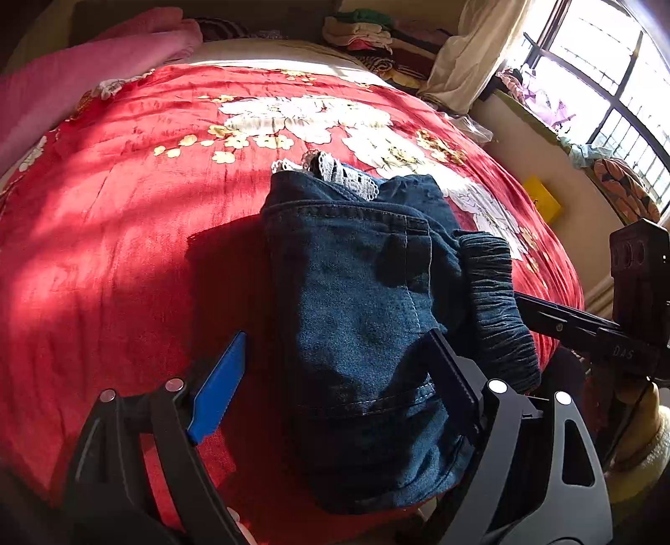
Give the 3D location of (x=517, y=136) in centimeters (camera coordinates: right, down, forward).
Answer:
(123.1, -87.9, 123.5)

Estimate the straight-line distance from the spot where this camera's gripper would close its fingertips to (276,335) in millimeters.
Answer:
33

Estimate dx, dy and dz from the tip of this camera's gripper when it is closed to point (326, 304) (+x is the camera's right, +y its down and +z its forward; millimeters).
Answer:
(-3, -19, -20)

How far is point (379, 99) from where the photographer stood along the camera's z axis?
0.500 meters

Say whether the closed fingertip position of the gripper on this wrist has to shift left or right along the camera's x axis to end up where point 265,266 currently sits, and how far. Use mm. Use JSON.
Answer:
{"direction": "left", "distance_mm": 43}

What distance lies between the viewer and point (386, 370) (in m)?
0.101

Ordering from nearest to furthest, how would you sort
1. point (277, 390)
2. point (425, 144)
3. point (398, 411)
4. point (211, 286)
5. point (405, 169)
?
point (398, 411), point (277, 390), point (211, 286), point (405, 169), point (425, 144)

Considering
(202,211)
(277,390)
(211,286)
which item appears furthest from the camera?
(202,211)

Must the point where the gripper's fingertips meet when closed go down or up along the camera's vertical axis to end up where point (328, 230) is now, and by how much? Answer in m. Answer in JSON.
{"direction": "up", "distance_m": 0.052}

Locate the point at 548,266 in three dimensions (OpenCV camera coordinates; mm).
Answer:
(323, -1, 290)

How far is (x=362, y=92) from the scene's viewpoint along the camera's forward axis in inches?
19.91

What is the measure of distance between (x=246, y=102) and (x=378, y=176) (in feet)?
0.724

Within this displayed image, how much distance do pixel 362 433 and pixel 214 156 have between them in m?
0.249

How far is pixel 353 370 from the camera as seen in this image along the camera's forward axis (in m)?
0.098

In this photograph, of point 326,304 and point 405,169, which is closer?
point 326,304

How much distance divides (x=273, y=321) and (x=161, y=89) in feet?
1.521

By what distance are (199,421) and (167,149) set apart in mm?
256

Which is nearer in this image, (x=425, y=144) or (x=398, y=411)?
(x=398, y=411)

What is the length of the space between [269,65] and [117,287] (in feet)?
2.301

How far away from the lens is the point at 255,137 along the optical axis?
0.248m

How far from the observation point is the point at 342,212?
0.127 meters

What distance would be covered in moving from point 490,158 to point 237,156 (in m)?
0.536

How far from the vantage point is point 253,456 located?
0.097m

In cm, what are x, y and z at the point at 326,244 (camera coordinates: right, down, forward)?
(-0.4, -1.1, 12.0)

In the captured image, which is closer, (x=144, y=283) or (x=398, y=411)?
(x=398, y=411)

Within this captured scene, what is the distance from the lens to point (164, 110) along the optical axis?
245 mm

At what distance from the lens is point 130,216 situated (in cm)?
15.1
